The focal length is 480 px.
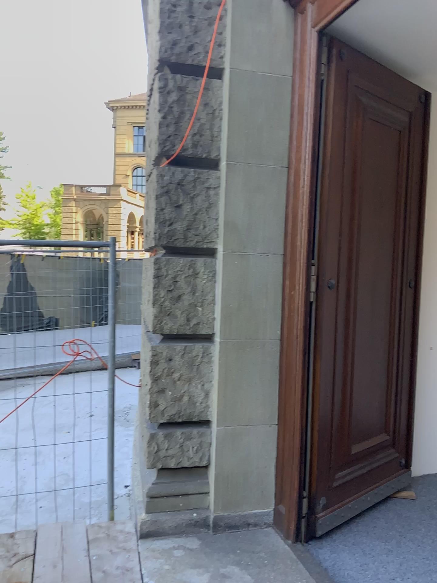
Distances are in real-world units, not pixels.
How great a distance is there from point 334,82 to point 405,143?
81cm

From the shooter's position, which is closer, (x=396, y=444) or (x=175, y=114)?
(x=175, y=114)

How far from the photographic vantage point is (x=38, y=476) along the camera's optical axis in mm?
4000

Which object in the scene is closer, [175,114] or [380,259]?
[175,114]

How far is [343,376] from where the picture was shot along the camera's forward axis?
2.90 m

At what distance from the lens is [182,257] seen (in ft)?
9.16

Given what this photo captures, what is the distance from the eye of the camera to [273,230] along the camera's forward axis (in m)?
2.83

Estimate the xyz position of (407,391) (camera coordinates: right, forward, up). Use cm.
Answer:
(133, 340, -75)

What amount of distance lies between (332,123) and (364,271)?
35.7 inches

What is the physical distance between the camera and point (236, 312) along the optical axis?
2816 mm

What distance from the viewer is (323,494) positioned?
284cm

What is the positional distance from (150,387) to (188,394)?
23 cm

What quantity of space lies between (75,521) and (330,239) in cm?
238

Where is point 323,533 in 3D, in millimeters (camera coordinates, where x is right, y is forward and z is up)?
(627, 2873, -1470)

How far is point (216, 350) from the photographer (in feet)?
9.26

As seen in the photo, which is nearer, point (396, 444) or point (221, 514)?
point (221, 514)

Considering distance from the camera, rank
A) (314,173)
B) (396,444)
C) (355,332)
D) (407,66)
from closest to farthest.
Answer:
(314,173), (355,332), (407,66), (396,444)

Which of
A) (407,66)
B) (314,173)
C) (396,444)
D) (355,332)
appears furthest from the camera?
(396,444)

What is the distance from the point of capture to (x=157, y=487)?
2.85 metres

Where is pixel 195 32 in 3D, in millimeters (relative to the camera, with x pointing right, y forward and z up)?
(-122, 2709, 1416)

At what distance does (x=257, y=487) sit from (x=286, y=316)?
1043 millimetres

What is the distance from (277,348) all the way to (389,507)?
1.43 meters

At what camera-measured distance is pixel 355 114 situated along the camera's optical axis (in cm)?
284
